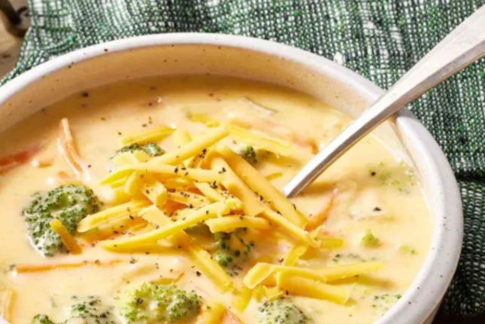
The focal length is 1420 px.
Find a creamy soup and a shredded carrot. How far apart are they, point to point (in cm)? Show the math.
Creamy soup: pixel (187, 227), depth ≈ 43.2 cm
Shredded carrot: pixel (62, 265), depth ≈ 42.7 cm
Difference in the image plane ≈ 3.9 cm
Depth difference = 43.2 − 42.7 = 0.5 cm
Distance = √(difference in the image plane² + depth difference²) = √(3.9² + 0.5²) = 3.9 cm
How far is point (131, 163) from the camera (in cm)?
44.7
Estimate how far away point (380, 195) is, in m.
0.459
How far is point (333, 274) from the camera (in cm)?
42.2
